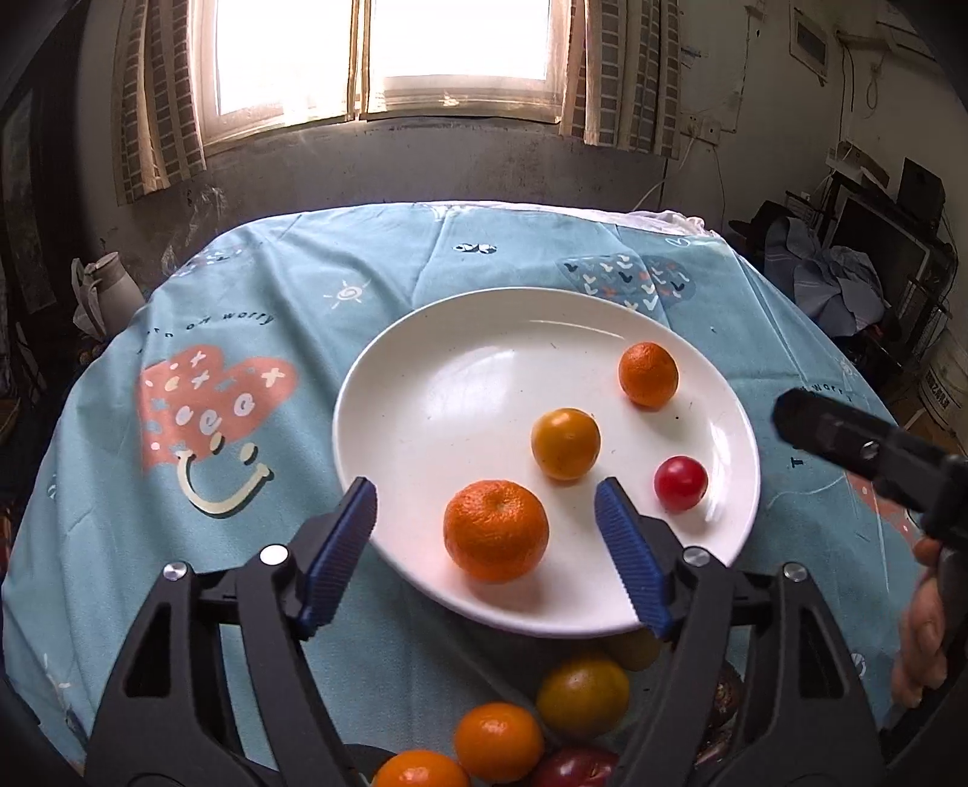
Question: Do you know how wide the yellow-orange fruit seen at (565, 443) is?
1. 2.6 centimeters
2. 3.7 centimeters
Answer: 2. 3.7 centimeters

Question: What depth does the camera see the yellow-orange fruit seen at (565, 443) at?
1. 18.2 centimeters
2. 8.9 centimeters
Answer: 1. 18.2 centimeters

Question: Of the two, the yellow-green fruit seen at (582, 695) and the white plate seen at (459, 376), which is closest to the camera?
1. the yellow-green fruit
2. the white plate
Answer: 1. the yellow-green fruit

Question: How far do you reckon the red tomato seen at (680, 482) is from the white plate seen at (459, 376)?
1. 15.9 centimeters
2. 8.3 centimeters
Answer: 1. 15.9 centimeters

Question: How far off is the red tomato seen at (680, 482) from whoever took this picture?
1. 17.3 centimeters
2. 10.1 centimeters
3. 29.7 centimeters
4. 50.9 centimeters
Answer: 1. 17.3 centimeters

